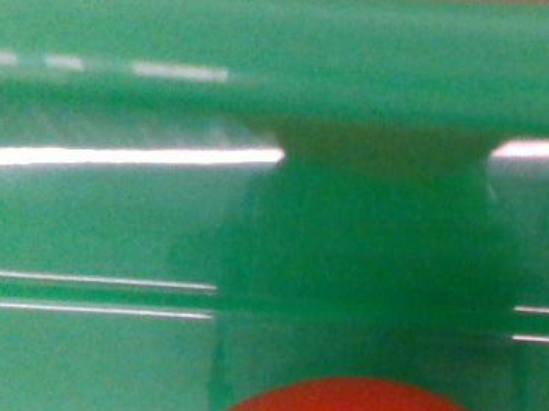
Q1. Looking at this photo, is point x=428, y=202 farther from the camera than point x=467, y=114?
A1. yes

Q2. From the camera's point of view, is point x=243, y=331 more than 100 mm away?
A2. yes

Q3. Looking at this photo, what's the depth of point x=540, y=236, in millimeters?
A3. Depth: 200 mm.

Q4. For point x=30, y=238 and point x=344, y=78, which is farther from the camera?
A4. Point x=30, y=238, I'd say.

